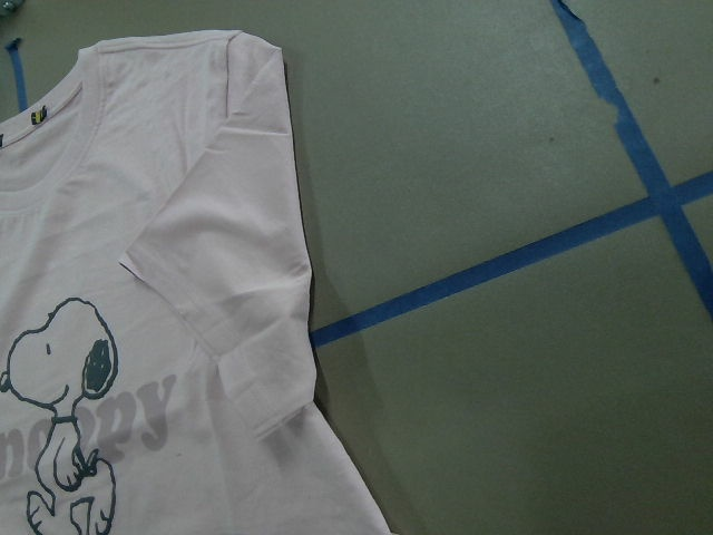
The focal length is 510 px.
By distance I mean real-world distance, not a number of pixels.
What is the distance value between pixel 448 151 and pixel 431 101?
0.032 meters

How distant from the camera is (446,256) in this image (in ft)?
0.922

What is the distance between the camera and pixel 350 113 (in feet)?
1.043

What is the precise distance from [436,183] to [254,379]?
151mm

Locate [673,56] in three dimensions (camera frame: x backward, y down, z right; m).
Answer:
(-0.253, -0.103, 0.156)

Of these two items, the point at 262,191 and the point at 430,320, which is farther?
the point at 262,191

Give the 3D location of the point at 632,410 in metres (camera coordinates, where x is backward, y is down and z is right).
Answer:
(-0.237, 0.067, 0.126)

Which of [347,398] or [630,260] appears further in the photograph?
[347,398]

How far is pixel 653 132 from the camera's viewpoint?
25.1cm

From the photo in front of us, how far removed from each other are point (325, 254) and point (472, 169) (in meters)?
0.098

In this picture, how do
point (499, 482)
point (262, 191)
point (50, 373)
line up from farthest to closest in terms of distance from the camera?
point (50, 373)
point (262, 191)
point (499, 482)

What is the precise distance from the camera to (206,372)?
326 millimetres

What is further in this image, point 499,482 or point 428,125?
point 428,125

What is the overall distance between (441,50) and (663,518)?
0.864ft

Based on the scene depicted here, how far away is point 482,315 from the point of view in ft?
0.883

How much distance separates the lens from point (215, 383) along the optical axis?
322 millimetres

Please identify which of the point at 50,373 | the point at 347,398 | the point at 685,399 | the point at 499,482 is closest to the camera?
the point at 685,399

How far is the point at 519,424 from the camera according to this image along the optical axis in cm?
25.4

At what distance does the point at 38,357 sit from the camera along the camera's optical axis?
1.270 feet

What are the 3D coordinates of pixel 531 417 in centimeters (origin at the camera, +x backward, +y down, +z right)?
(-25.3, 7.4, 8.5)

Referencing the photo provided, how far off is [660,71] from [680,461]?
18.5cm

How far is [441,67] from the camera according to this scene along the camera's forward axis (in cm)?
29.9

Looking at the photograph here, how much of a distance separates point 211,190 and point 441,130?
0.510 ft
